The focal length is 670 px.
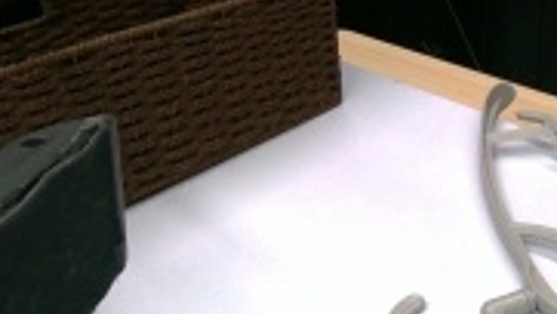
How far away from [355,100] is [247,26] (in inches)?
5.41

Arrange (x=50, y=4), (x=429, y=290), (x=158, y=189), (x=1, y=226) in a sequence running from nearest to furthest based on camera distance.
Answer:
(x=1, y=226)
(x=429, y=290)
(x=158, y=189)
(x=50, y=4)

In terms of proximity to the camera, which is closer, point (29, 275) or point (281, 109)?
point (29, 275)

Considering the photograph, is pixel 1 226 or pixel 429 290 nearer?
pixel 1 226

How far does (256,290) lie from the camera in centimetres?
41.4

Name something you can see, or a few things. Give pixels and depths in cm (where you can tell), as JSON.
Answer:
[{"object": "basket", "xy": [115, 72], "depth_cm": 46.1}, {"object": "hanger", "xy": [518, 303]}]

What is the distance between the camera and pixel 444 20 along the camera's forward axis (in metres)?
1.623

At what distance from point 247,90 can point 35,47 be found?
0.859 feet

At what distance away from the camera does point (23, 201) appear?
7.4cm

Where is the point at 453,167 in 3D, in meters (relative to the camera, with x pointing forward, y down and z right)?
(0.490, 0.008, 0.132)

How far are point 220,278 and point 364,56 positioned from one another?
37.0cm

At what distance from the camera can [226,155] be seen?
53.8cm

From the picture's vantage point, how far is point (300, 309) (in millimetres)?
395

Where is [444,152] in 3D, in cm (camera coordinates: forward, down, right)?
(50.8, -0.3, 12.9)

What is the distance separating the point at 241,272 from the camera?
0.431m

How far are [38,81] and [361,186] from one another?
22.4 cm

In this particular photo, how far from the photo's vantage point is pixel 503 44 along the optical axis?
5.338ft

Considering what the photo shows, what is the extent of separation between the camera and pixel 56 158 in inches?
3.20
